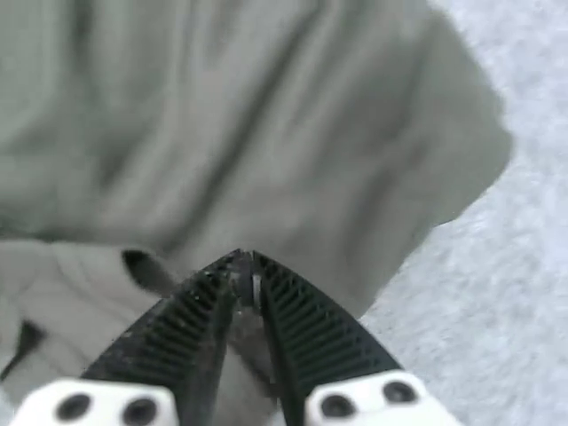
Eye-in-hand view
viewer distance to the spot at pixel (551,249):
23 cm
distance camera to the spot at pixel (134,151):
14 cm
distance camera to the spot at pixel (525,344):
24 cm
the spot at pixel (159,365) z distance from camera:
8 cm
